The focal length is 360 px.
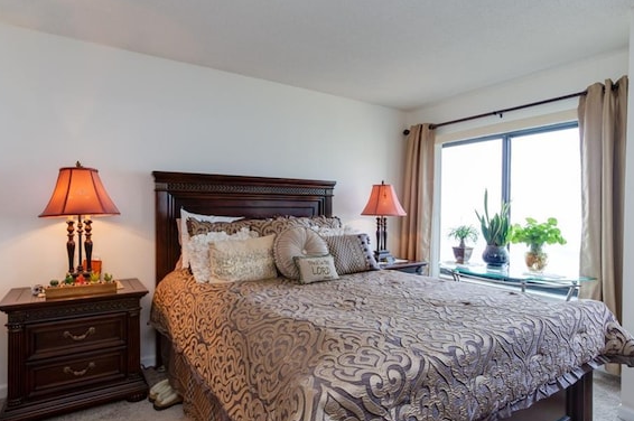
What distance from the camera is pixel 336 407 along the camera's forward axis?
1017 mm

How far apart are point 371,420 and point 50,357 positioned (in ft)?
6.57

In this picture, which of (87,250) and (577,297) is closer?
(87,250)

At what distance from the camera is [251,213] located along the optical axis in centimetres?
322

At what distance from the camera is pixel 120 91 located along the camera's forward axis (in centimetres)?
269

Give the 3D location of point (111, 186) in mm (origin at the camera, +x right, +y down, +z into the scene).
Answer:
(-1536, -181, 2671)

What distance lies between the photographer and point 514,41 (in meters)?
2.63

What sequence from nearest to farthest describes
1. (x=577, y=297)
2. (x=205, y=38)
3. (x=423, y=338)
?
(x=423, y=338) < (x=205, y=38) < (x=577, y=297)

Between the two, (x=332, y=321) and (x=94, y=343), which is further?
(x=94, y=343)

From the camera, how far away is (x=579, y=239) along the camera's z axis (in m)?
3.09

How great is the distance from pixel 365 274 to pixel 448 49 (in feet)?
5.96

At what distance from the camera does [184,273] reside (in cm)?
253

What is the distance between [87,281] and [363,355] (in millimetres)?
1922

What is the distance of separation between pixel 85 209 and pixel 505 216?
3.42 metres

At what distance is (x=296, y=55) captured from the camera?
2834 millimetres

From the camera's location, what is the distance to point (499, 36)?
2.55m

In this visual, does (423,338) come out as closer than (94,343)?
Yes

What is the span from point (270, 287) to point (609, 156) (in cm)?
261

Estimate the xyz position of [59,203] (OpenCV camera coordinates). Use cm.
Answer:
(-155, -4, 215)

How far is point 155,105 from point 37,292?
1.54 m

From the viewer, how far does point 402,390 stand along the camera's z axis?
1.14 m

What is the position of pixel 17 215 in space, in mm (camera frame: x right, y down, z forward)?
(-2000, 33, 2376)

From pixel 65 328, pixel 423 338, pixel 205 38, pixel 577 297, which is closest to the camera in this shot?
pixel 423 338
